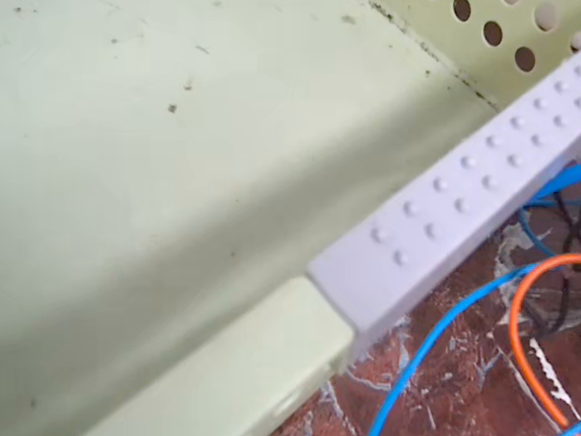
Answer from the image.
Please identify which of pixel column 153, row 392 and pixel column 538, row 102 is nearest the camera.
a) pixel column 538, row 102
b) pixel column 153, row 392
b
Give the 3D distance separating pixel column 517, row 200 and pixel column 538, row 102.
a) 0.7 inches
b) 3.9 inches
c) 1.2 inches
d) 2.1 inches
a
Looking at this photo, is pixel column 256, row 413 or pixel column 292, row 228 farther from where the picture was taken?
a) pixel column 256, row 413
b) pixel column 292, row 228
b
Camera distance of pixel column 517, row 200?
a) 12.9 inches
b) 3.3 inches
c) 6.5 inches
b
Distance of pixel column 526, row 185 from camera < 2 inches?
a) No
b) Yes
a
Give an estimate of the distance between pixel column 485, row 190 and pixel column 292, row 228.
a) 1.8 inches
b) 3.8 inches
b
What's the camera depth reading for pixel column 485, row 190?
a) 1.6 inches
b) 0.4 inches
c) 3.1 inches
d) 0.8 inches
c
